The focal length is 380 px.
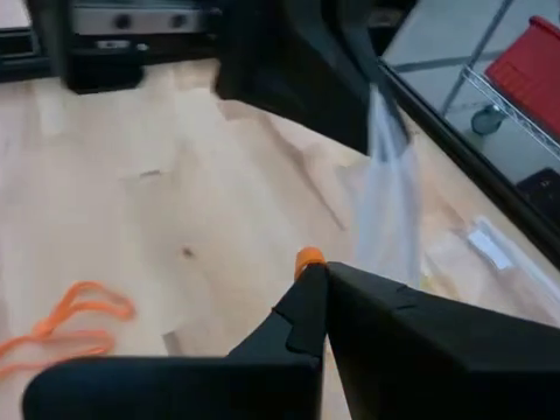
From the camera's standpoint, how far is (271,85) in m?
0.16

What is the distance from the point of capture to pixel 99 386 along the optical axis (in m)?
0.04

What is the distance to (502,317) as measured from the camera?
0.06 meters

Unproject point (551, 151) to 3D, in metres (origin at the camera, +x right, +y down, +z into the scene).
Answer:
(0.807, -0.175, 1.101)

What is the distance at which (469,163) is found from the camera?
42.3 centimetres

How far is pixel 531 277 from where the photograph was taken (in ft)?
1.14

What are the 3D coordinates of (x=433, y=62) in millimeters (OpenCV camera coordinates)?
(850, -817, 2072)

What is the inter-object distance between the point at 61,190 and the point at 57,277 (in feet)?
0.28

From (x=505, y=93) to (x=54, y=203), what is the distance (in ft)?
4.42

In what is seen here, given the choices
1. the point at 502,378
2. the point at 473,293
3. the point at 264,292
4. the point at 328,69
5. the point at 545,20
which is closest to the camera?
the point at 502,378

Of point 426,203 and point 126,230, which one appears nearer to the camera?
point 126,230

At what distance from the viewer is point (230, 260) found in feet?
1.02

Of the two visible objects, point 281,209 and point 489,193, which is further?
point 489,193

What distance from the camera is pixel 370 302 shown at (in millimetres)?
71

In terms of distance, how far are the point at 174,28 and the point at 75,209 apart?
23.5 cm

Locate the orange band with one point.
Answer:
(307,259)

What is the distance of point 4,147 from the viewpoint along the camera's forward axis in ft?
1.15

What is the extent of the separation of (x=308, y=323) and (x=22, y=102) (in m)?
0.44
